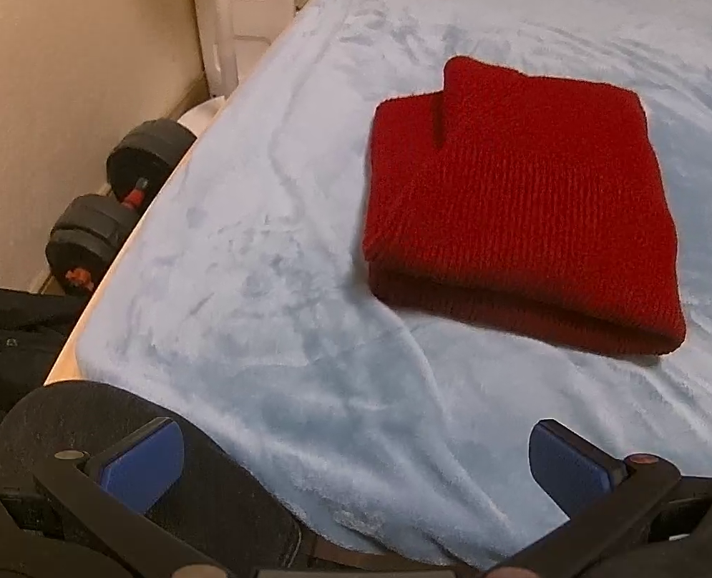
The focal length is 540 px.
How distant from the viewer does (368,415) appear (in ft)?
1.007

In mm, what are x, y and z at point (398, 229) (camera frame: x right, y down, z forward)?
(27, -38, 336)

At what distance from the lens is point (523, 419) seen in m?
0.311

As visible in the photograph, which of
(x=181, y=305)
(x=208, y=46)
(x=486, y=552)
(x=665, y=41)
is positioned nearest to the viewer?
(x=486, y=552)

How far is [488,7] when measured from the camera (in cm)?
76.1

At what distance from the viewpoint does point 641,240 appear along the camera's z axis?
34.3 cm

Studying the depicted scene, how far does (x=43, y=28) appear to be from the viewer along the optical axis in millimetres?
711

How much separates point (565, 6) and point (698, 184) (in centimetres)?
50.3

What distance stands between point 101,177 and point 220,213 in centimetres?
77.0

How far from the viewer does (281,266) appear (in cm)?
37.9

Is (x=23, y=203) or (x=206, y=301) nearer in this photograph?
(x=206, y=301)

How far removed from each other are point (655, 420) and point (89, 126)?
1.047 meters

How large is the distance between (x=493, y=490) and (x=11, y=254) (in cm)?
88.4

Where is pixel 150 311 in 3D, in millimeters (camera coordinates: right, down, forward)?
(-144, 15, 352)

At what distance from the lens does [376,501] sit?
295mm

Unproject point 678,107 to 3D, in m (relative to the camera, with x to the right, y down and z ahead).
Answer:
(0.446, -0.254, 0.609)

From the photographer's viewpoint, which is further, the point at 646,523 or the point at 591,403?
the point at 591,403

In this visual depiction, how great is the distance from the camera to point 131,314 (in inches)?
13.74

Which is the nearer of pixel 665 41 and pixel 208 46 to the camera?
pixel 665 41

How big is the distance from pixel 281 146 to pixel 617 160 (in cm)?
30.3

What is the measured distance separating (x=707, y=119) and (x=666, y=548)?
2.501ft

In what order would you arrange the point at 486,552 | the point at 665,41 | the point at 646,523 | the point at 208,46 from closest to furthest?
1. the point at 646,523
2. the point at 486,552
3. the point at 665,41
4. the point at 208,46

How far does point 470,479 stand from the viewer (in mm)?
294
